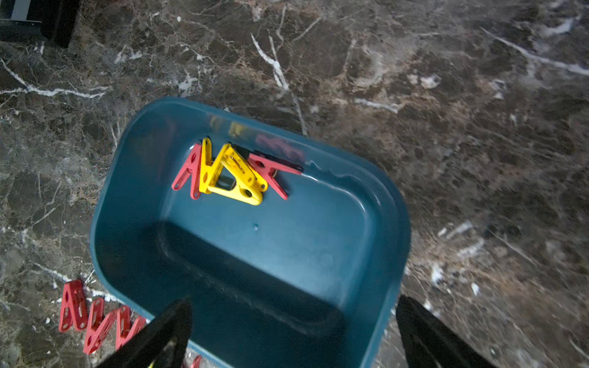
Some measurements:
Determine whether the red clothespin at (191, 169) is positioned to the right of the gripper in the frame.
nope

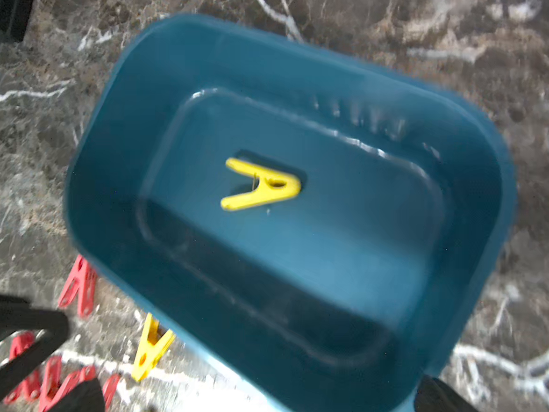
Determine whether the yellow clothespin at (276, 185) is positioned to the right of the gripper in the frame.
yep

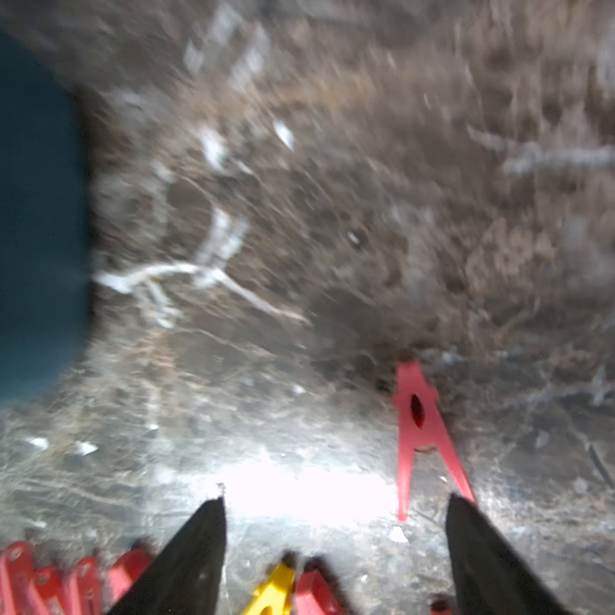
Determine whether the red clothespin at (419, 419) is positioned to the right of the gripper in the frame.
yep

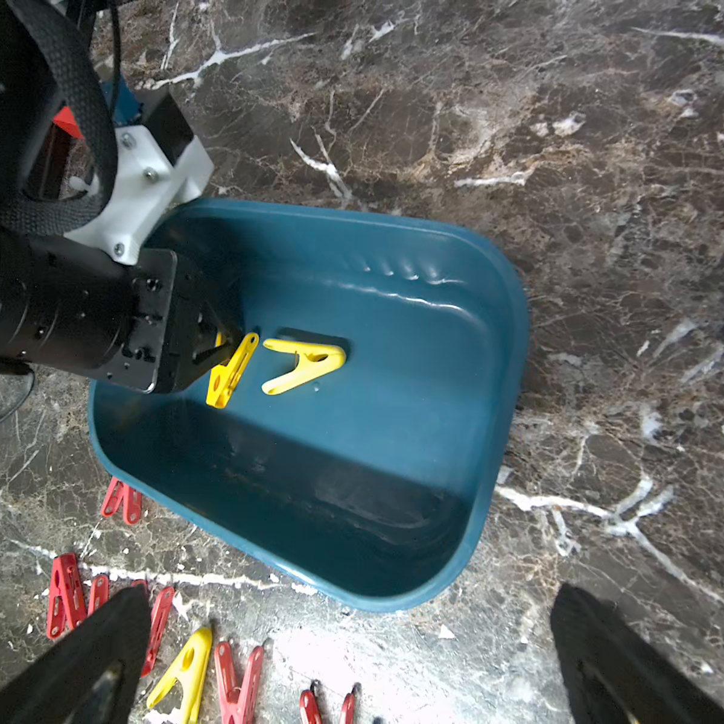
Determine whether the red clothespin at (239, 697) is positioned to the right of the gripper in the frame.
nope

